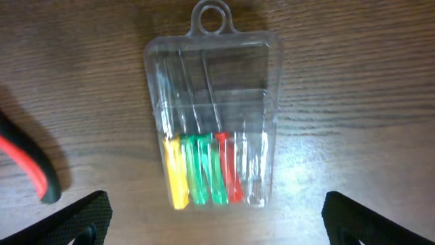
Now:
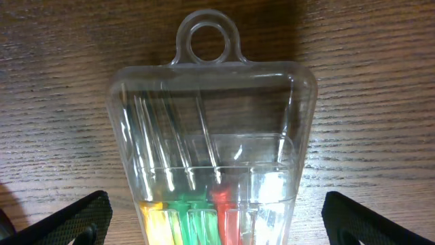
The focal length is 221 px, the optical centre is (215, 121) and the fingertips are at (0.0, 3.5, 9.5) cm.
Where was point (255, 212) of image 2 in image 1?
[247, 140]
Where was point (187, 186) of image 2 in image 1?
[197, 128]
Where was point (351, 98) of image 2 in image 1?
[311, 61]
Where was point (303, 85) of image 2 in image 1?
[276, 51]
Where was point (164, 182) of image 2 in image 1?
[180, 122]
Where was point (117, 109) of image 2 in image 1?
[151, 66]
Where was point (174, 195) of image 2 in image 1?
[187, 136]
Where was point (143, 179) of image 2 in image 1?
[166, 118]
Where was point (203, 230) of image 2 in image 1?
[209, 158]
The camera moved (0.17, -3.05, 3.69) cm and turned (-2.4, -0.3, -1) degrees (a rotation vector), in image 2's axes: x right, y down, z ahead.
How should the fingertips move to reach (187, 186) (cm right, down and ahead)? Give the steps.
Match in image 1: (197, 128)
Lens distortion: small
Corrected for the turn = (197, 128) rotated by (2.4, 0.3, 1) degrees = (198, 118)
Disparity in y = 118 − 186 = -68 px
Pixels from centre = 118 − 121 = -3 px
Depth = (focal length × move down − pixels from centre × move ahead) / disparity = (221 × (-3.05) − (-3) × 3.69) / (-68) = (-674.05 − (-11.07)) / (-68) = -662.98 / (-68) = 9.7 cm
Right of the camera = (x − centre x) × depth / focal length = (187 − 215) × 9.7 / 221 = -1.2 cm
Down from the camera = (y − centre y) × depth / focal length = (186 − 121) × 9.7 / 221 = 2.9 cm
Offset = (right, down, depth) − fingertips = (-1.2, 2.9, 9.7) − (0.0, 3.5, 9.5) = (-1.2, -0.6, 0.2) cm
Between the fingers? yes
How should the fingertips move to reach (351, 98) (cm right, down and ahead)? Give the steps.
Match in image 1: (311, 61)
Lens distortion: small
Corrected for the turn = (311, 61) rotated by (2.4, 0.3, 1) degrees = (315, 53)
Disparity in y = 53 − 98 = -45 px
Pixels from centre = 53 − 121 = -68 px
Depth = (focal length × move down − pixels from centre × move ahead) / disparity = (221 × (-3.05) − (-68) × 3.69) / (-45) = (-674.05 − (-250.92)) / (-45) = -423.13 / (-45) = 9.4 cm
Right of the camera = (x − centre x) × depth / focal length = (351 − 215) × 9.4 / 221 = 5.8 cm
Down from the camera = (y − centre y) × depth / focal length = (98 − 121) × 9.4 / 221 = -1.0 cm
Offset = (right, down, depth) − fingertips = (5.8, -1.0, 9.4) − (0.0, 3.5, 9.5) = (5.8, -4.5, -0.1) cm
Between the fingers? no
